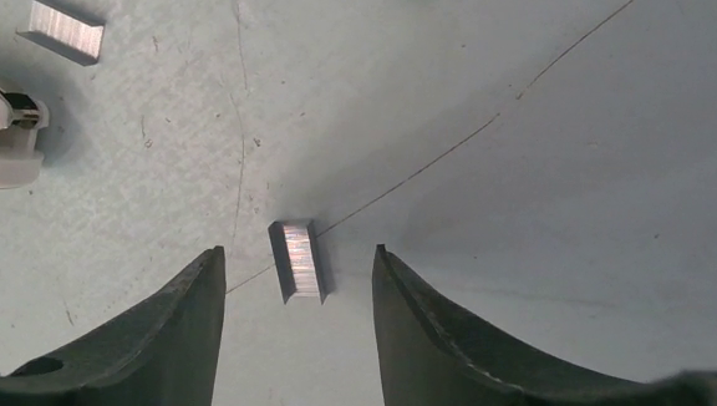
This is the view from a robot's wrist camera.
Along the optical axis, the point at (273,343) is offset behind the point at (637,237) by 3.8 cm.
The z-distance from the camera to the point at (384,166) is 15.0 cm.
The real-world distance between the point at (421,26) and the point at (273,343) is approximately 11.1 cm.
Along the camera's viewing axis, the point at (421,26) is 13.5 cm out.
